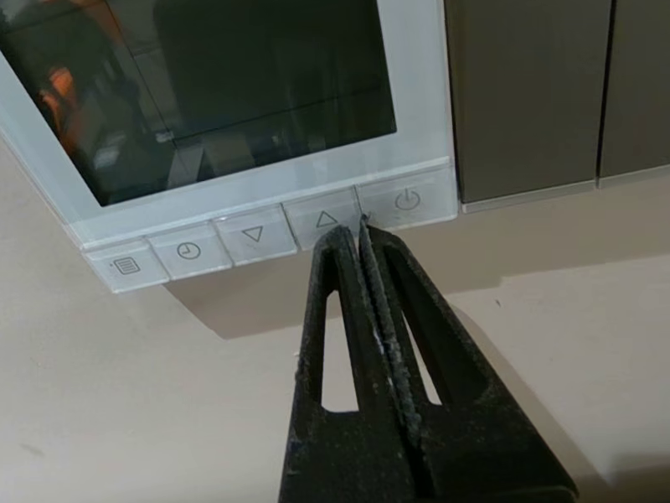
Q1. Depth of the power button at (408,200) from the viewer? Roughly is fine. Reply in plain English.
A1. 12 cm from the camera.

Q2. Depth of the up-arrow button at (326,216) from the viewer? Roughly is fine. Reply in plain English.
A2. 12 cm from the camera.

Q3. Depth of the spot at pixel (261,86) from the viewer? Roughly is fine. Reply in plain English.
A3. 10 cm from the camera.

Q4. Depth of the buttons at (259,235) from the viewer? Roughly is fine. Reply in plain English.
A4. 12 cm from the camera.

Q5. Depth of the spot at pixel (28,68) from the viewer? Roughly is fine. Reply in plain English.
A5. 9 cm from the camera.

